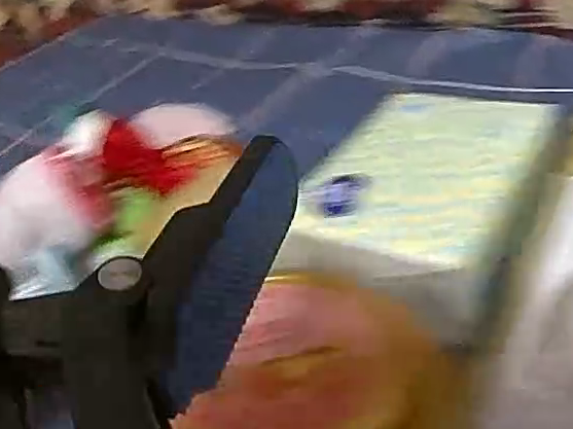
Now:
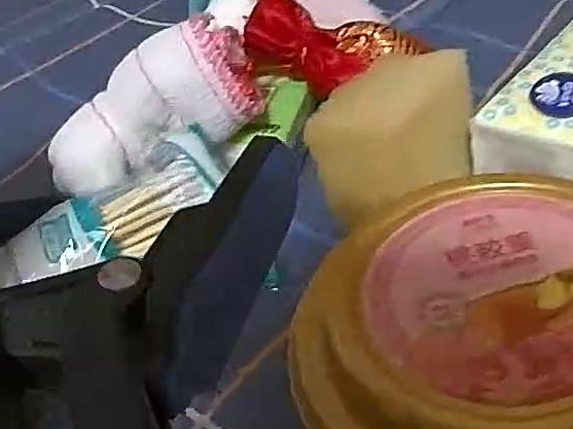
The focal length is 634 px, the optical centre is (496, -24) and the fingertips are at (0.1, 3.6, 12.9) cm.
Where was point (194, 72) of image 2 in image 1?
[51, 196]
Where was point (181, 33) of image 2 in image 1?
[39, 163]
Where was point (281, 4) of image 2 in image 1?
[128, 126]
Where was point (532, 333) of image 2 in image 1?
[276, 397]
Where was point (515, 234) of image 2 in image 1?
[272, 320]
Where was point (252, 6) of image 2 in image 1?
[107, 128]
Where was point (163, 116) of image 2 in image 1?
[28, 235]
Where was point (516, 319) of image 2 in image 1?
[264, 386]
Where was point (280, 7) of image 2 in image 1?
[127, 129]
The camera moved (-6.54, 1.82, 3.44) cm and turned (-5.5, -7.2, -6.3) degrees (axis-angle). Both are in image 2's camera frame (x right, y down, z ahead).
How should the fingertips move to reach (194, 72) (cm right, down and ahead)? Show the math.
Match in image 1: (51, 196)
Lens distortion: too large to triangulate
Depth by eye ≈ 21.5 cm
Right of the camera ≈ -11.2 cm
Down from the camera ≈ 3.6 cm
From the fingertips = (right, down, depth) - fingertips = (-11.2, 3.6, 21.5) - (0.1, 3.6, 12.9) = (-11.3, 0.0, 8.6) cm
If I closed now, would that point be between the fingertips? no
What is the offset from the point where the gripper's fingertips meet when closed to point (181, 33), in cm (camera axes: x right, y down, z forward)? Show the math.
Match in image 1: (39, 163)
Lens distortion: too large to triangulate
Depth by eye ≈ 22.2 cm
Right of the camera ≈ -12.1 cm
Down from the camera ≈ 2.2 cm
From the fingertips = (right, down, depth) - fingertips = (-12.1, 2.2, 22.2) - (0.1, 3.6, 12.9) = (-12.2, -1.4, 9.3) cm
If I closed now, would that point be between the fingertips? no
